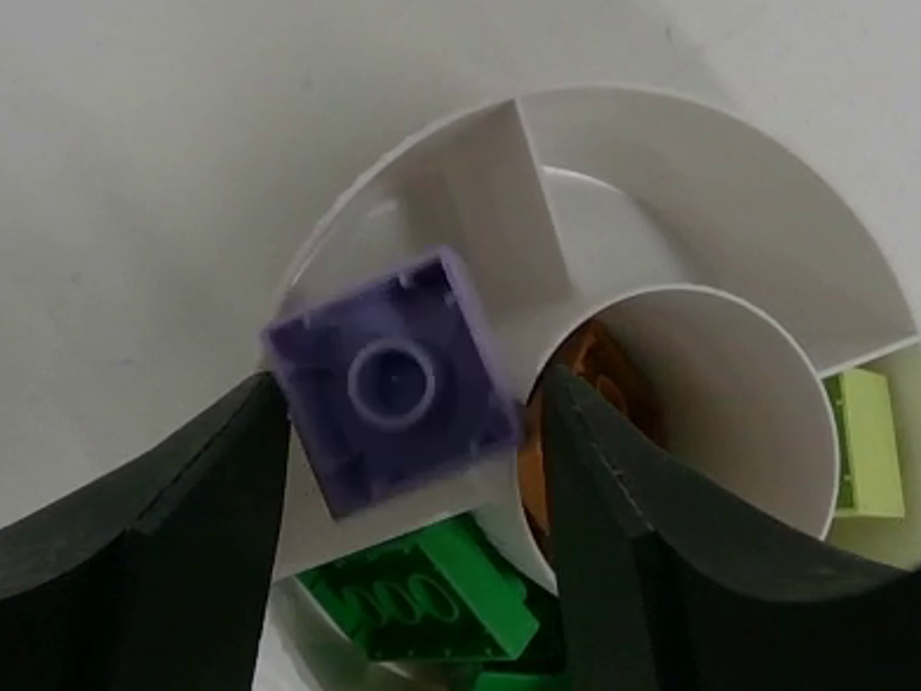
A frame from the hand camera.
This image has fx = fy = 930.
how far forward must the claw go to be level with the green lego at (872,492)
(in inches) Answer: 0.3 inches.
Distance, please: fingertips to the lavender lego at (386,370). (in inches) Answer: 0.5 inches.
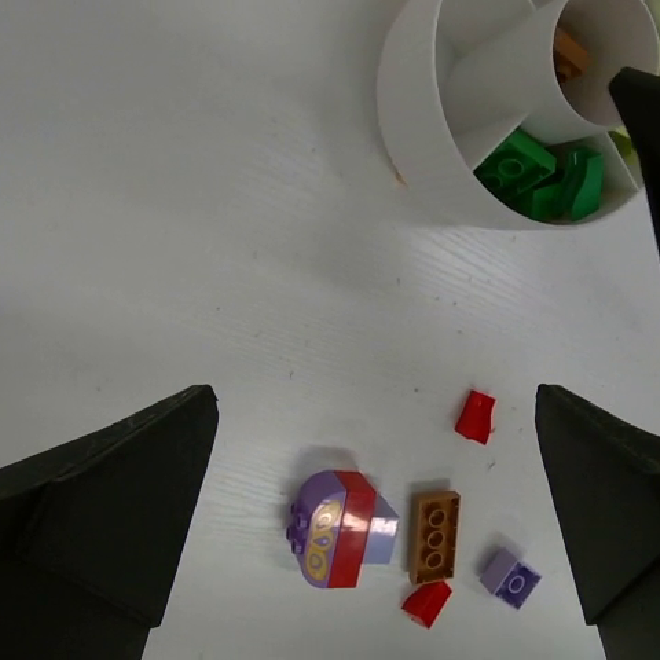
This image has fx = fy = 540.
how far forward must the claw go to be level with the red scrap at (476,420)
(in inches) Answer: 4.2 inches.
